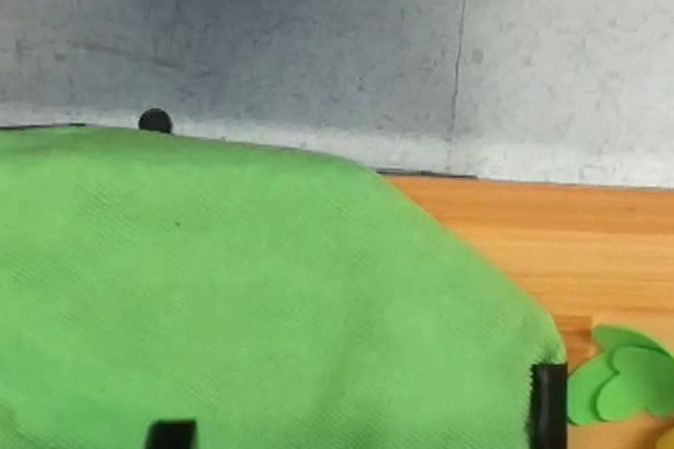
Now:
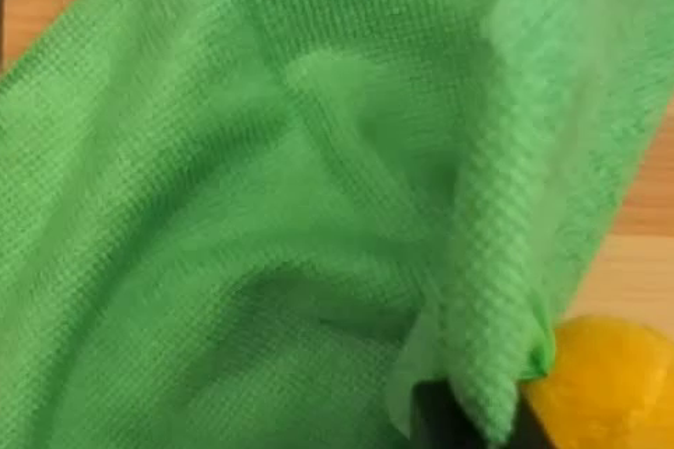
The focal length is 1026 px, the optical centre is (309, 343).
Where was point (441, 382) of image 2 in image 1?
moved
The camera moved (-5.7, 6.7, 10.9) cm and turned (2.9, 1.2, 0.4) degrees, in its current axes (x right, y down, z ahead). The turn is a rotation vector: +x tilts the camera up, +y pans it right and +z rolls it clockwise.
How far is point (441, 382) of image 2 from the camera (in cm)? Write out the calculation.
Same point in image 1: it moved, so can't triangulate
Depth by eye ≈ 16.6 cm
